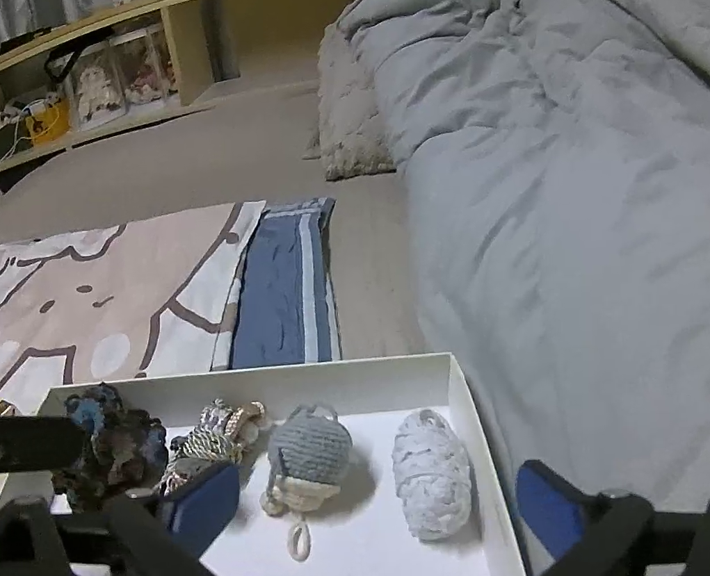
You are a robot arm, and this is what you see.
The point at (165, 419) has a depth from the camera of 0.364 meters.
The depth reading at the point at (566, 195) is 0.342 meters.
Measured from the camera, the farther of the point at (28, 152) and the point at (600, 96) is the point at (28, 152).
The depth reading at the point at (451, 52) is 0.609 meters.
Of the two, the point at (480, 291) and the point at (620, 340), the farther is the point at (480, 291).
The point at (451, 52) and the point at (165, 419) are 0.539 meters apart.
